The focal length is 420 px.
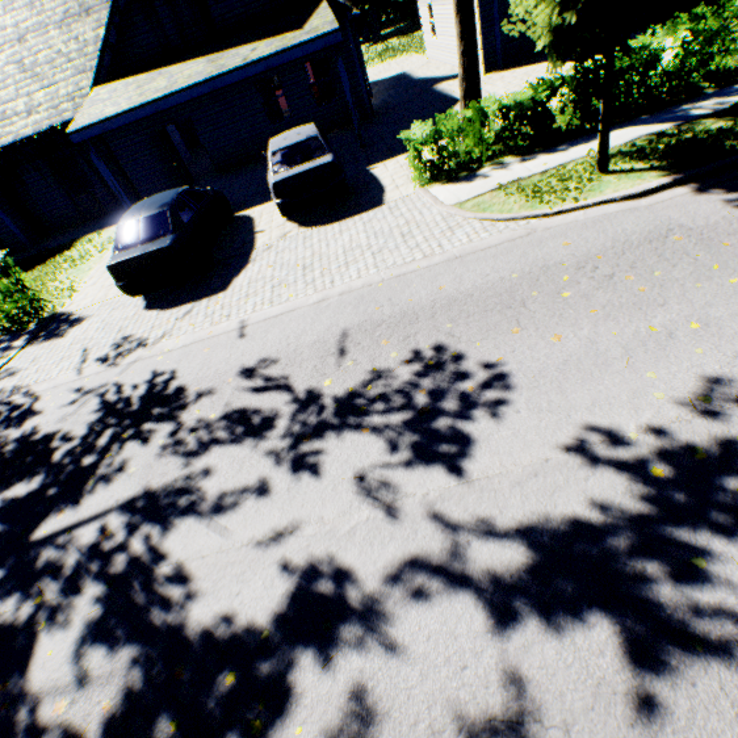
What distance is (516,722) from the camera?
9.07 feet

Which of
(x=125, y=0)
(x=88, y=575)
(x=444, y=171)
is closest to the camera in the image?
(x=88, y=575)

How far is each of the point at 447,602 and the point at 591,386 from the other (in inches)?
108

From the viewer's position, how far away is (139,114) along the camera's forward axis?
1315cm

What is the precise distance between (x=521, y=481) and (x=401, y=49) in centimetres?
3814

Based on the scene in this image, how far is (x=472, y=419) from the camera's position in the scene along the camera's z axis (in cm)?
471

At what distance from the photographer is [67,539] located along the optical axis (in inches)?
203

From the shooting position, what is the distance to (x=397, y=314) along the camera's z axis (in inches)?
261

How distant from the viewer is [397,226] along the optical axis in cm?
894

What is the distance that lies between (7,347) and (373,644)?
11.5m

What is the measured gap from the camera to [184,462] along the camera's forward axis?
18.3 feet

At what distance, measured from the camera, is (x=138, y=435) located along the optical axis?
6.29m

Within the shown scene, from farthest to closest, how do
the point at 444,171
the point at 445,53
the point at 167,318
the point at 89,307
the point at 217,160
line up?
the point at 445,53 > the point at 217,160 > the point at 89,307 > the point at 444,171 > the point at 167,318

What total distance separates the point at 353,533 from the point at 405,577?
0.68 meters

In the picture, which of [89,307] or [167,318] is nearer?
[167,318]

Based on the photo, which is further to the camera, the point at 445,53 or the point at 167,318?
the point at 445,53

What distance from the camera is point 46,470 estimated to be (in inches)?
248

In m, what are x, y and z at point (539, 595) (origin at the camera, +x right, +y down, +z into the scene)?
(1.34, 1.78, 3.26)

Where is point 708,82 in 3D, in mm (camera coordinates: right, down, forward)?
(7707, -6502, 9560)

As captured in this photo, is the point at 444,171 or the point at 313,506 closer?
the point at 313,506

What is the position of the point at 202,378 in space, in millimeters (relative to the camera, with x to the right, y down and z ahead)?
(-2714, 165, 6905)

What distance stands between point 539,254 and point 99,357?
8.52m

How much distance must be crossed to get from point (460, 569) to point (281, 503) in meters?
2.05
